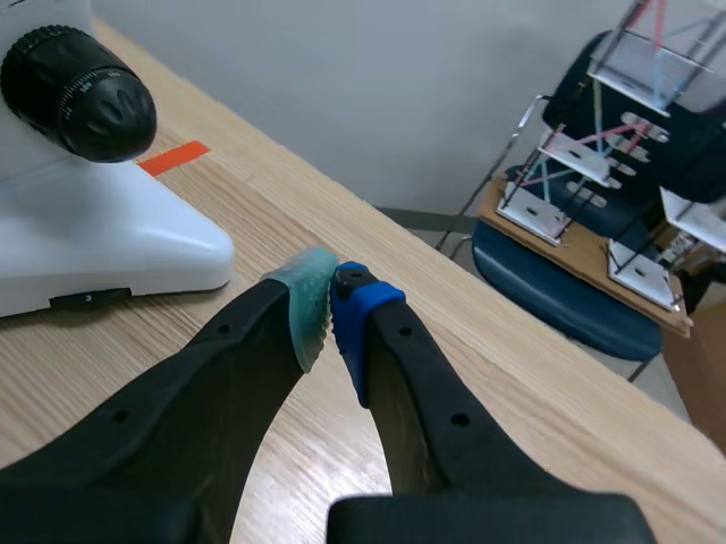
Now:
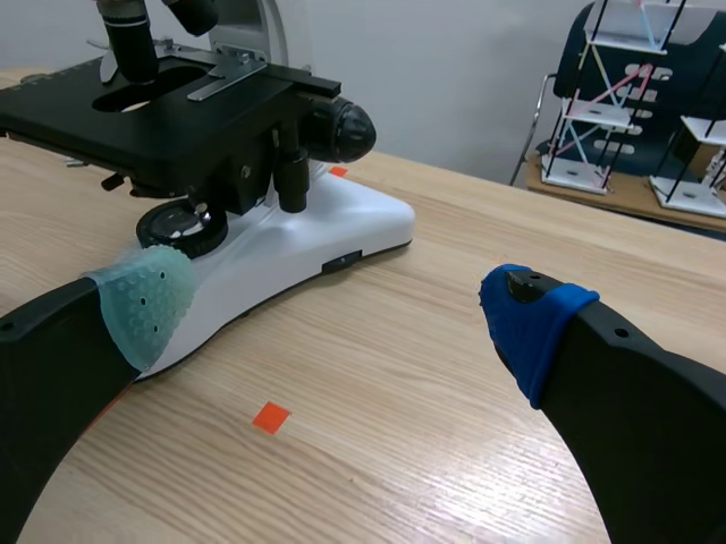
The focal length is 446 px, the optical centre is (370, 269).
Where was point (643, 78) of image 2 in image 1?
[637, 133]
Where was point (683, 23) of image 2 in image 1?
[697, 87]
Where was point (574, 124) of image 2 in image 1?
[548, 160]
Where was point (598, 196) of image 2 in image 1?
[548, 246]
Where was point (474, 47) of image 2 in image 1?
[476, 37]
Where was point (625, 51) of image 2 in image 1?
[626, 98]
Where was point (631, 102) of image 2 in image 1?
[617, 154]
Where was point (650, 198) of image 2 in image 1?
[601, 264]
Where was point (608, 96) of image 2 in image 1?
[594, 141]
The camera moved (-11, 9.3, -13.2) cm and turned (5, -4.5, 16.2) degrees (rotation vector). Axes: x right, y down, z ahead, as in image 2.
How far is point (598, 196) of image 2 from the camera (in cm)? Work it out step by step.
Same point in image 1: (548, 246)
Lens distortion: small
Corrected for the turn = (548, 246) rotated by (-5, 4.5, -16.2) degrees = (580, 229)
Disparity in y = 229 - 196 = 33 px
Pixels from centre = 229 - 269 = -40 px
Depth = (focal length * move down - pixels from centre * move ahead) / disparity = (446 * 9.3 - (-40) * (-13.2)) / 33 = (4147.8 - 528) / 33 = 3619.8 / 33 = 109.7 cm
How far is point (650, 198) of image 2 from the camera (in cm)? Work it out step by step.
Same point in image 1: (601, 264)
Lens distortion: small
Corrected for the turn = (601, 264) rotated by (-5, 4.5, -16.2) degrees = (640, 231)
Disparity in y = 231 - 198 = 33 px
Pixels from centre = 231 - 269 = -38 px
Depth = (focal length * move down - pixels from centre * move ahead) / disparity = (446 * 9.3 - (-38) * (-13.2)) / 33 = (4147.8 - 501.6) / 33 = 3646.2 / 33 = 110.5 cm
